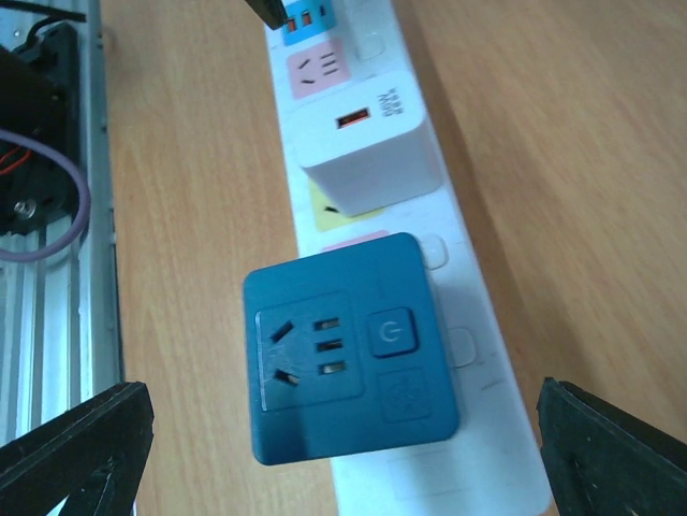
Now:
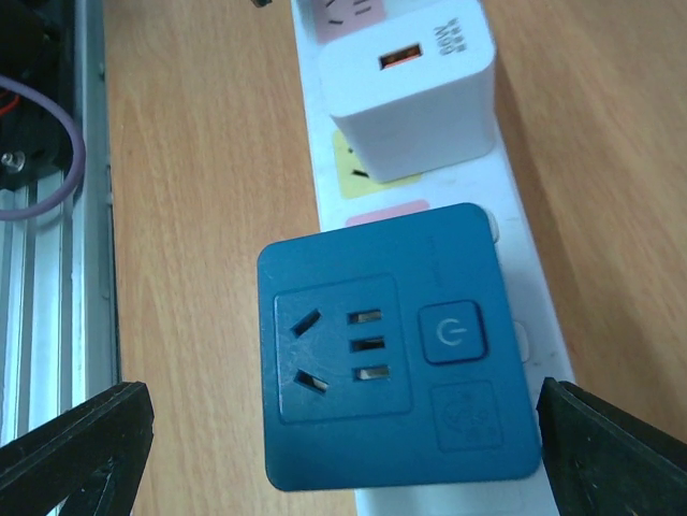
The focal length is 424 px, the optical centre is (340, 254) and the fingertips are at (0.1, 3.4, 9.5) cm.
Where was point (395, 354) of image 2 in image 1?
[349, 351]
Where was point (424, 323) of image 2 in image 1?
[371, 326]
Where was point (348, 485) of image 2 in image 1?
[317, 456]
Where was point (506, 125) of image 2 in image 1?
[455, 163]
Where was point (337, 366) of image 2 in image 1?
[306, 363]
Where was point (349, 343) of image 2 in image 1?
[315, 345]
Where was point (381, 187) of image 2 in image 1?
[349, 220]
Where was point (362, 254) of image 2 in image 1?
[324, 275]
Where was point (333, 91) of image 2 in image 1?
[301, 146]
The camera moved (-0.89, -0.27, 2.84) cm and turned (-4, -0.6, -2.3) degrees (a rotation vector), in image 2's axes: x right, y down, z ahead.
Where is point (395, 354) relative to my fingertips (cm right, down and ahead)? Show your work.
In image 1: (349, 351)
Lens distortion: small
Corrected for the turn = (349, 351) rotated by (4, 0.6, 2.3) degrees = (350, 321)
Parallax in x = 350 − 395 = -45 px
Pixels from centre = 350 − 340 = 10 px
Depth = (focal length × move right − pixels from centre × move ahead) ÷ parallax = (424 × (-0.89) − 10 × 2.84) ÷ (-45) = (-377.36 − 28.4) ÷ (-45) = -405.76 ÷ (-45) = 9.0 cm
Right of the camera = (x − centre x) × depth ÷ focal length = (395 − 340) × 9.0 ÷ 424 = 1.2 cm
Down from the camera = (y − centre y) × depth ÷ focal length = (354 − 254) × 9.0 ÷ 424 = 2.1 cm
From the fingertips = (right, down, depth) − fingertips = (1.2, 2.1, 9.0) − (0.1, 3.4, 9.5) = (1.1, -1.3, -0.5) cm
Between the fingers? maybe
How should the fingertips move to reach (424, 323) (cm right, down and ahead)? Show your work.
In image 1: (371, 326)
Lens distortion: small
Corrected for the turn = (371, 326) rotated by (4, 0.6, 2.3) degrees = (373, 297)
Parallax in x = 373 − 424 = -51 px
Pixels from centre = 373 − 340 = 33 px
Depth = (focal length × move right − pixels from centre × move ahead) ÷ parallax = (424 × (-0.89) − 33 × 2.84) ÷ (-51) = (-377.36 − 93.72) ÷ (-51) = -471.08 ÷ (-51) = 9.2 cm
Right of the camera = (x − centre x) × depth ÷ focal length = (424 − 340) × 9.2 ÷ 424 = 1.8 cm
Down from the camera = (y − centre y) × depth ÷ focal length = (323 − 254) × 9.2 ÷ 424 = 1.5 cm
From the fingertips = (right, down, depth) − fingertips = (1.8, 1.5, 9.2) − (0.1, 3.4, 9.5) = (1.7, -1.9, -0.3) cm
Between the fingers? no
